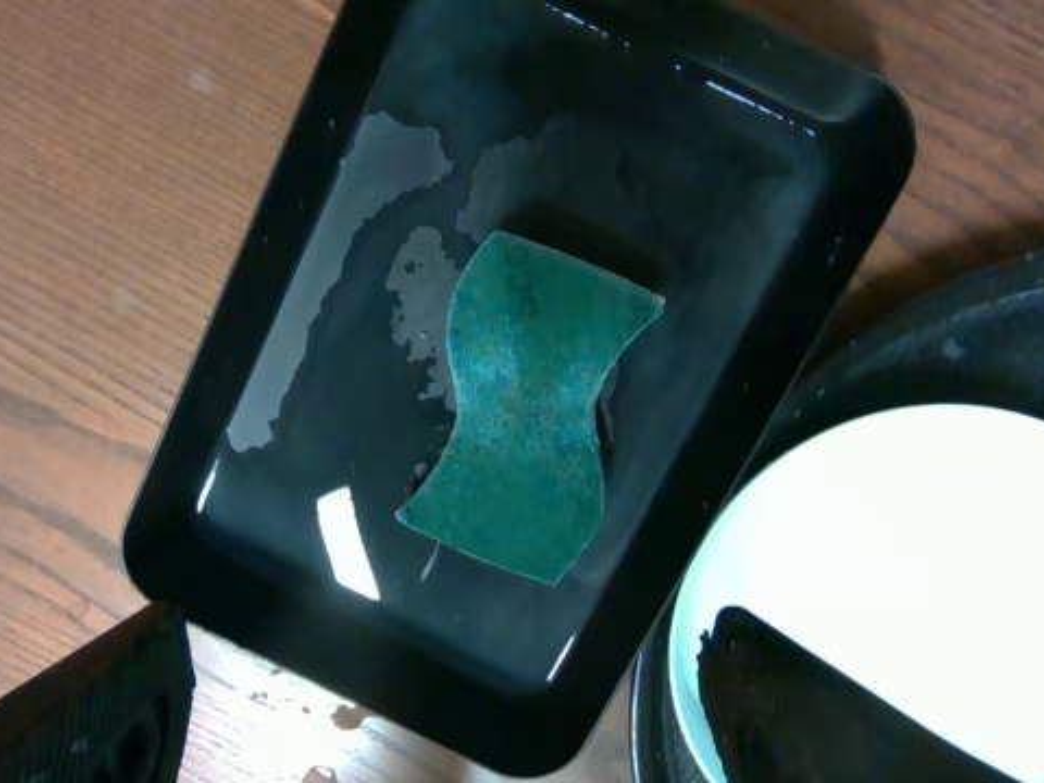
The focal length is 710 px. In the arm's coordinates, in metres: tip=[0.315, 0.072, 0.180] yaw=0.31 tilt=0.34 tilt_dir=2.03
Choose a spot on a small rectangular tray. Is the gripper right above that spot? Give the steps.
Small rectangular tray: pixel (638, 131)
Where the gripper would land: (469, 434)
Offset right in the image: about 0.061 m
Offset up in the image: about 0.112 m
Image right, in the arm's axes = (cos(yaw), sin(yaw)) = (cos(0.31), sin(0.31)) = (0.952, 0.305)
Image up, in the arm's axes = (-sin(yaw), cos(yaw)) = (-0.305, 0.952)
Move = offset right * image right + offset up * image up = 0.061 * (0.952, 0.305) + 0.112 * (-0.305, 0.952) = (0.024, 0.125) m
Target = tip + move = (0.315, 0.072) + (0.024, 0.125) = (0.339, 0.197) m
Distance to move = sqrt(0.024^2 + 0.125^2) = 0.127 m
Lined up (within 0.02 m)? 0.127 >= 0.02, so no
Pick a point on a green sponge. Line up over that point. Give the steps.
Green sponge: pixel (551, 316)
Where the gripper would land: (469, 434)
Offset right in the image: about 0.029 m
Offset up in the image: about 0.043 m
Image right, in the arm's axes = (cos(yaw), sin(yaw)) = (cos(0.31), sin(0.31)) = (0.952, 0.305)
Image up, in the arm's axes = (-sin(yaw), cos(yaw)) = (-0.305, 0.952)
Move = offset right * image right + offset up * image up = 0.029 * (0.952, 0.305) + 0.043 * (-0.305, 0.952) = (0.014, 0.050) m
Target = tip + move = (0.315, 0.072) + (0.014, 0.050) = (0.329, 0.122) m
Distance to move = sqrt(0.014^2 + 0.050^2) = 0.052 m
Lined up before the move (within 0.02 m)? 0.052 >= 0.02, so no
